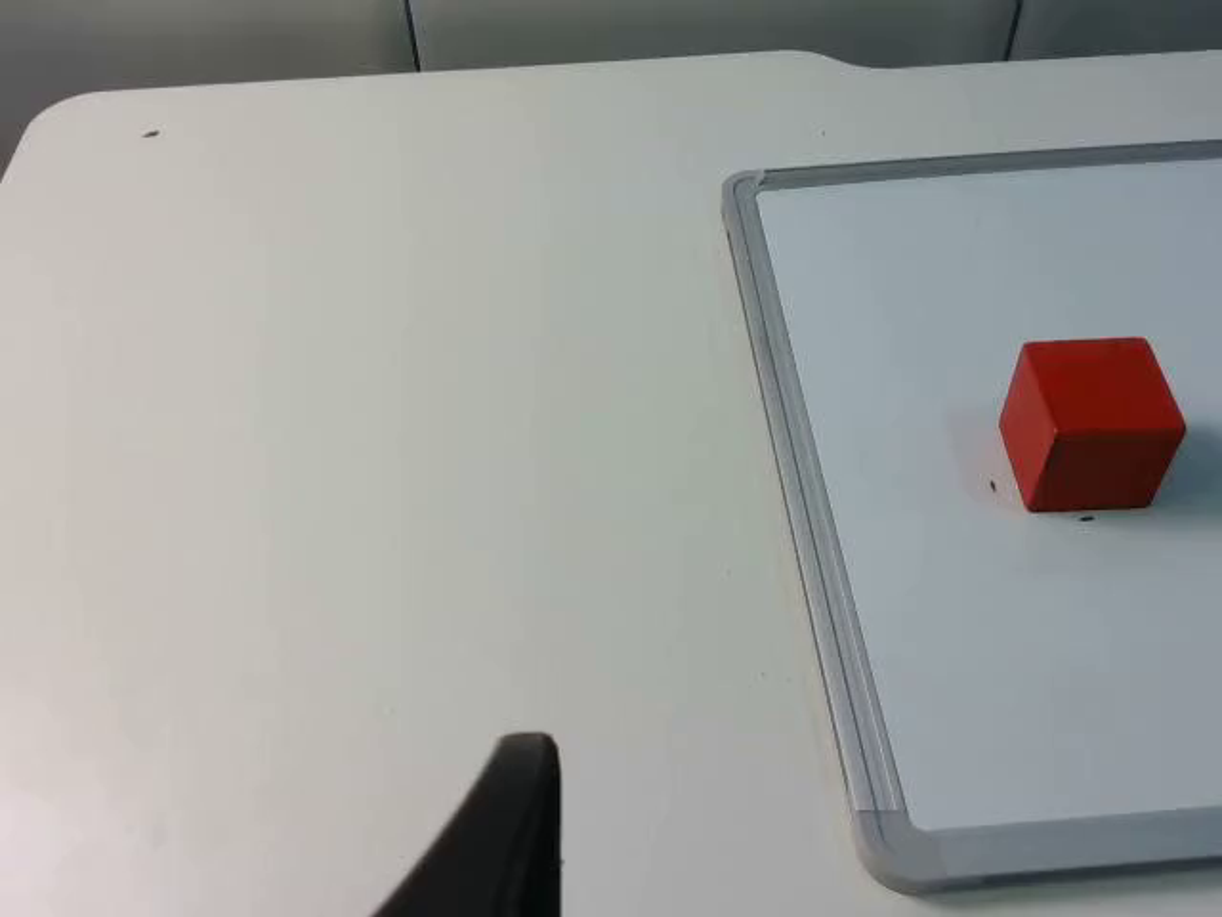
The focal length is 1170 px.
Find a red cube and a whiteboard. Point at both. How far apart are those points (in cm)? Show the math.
Red cube: pixel (1093, 421), depth ≈ 44.1 cm
Whiteboard: pixel (1041, 648), depth ≈ 44.0 cm
Difference in the image plane ≈ 8.7 cm
Depth difference = 44.1 − 44.0 = 0.1 cm
Total distance = √(difference in the image plane² + depth difference²) = √(8.7² + 0.1²) = 8.7 cm
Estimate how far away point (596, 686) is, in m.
0.44
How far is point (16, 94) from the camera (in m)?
0.79
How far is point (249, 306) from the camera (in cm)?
58.4
